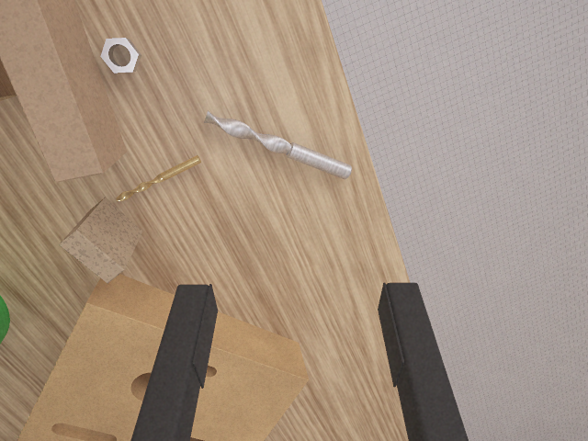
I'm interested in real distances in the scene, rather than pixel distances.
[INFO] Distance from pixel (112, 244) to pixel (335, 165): 162 mm
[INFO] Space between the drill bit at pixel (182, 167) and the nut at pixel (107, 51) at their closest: 64 mm
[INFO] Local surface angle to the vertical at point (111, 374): 90°
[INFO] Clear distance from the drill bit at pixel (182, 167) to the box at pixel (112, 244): 5 mm
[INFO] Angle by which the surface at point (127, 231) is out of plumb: 0°
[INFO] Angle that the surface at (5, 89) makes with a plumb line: 0°
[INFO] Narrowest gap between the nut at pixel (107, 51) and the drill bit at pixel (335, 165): 50 mm
